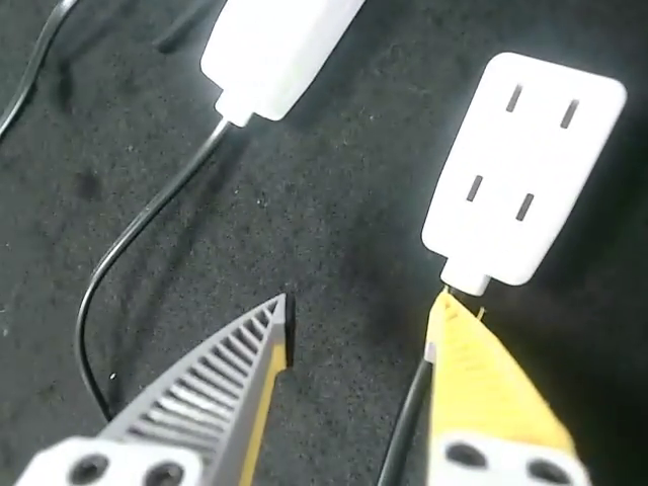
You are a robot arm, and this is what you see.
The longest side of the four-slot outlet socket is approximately 2in.
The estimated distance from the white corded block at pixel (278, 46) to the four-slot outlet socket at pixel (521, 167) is 3in.
